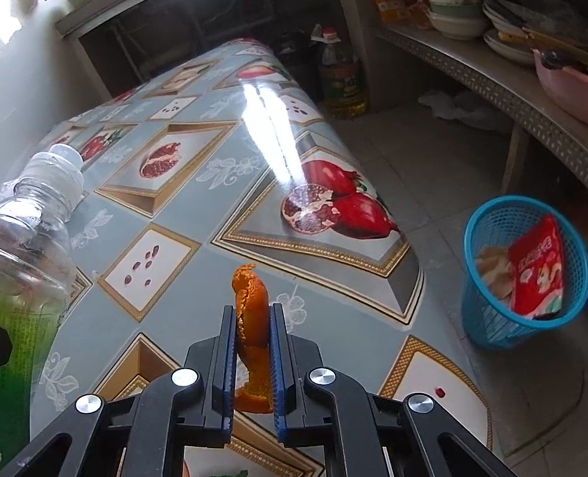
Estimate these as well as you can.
greater camera distance (point 348,180, point 118,198):
Point 118,198
point 293,434 vs point 331,162 farther:
Point 331,162
relative depth point 211,267 wrt point 252,391:
8.7cm
depth of point 466,339:
54.1cm
